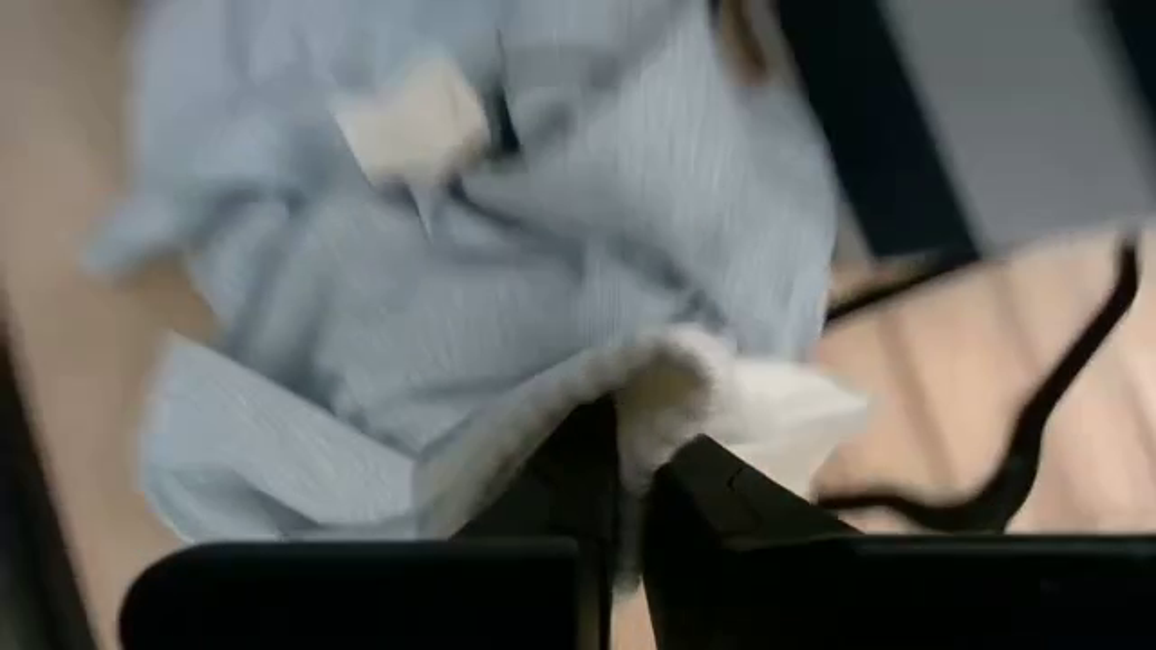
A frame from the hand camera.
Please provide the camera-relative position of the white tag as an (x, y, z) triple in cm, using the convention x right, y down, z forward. (-5.5, -6.7, 20.0)
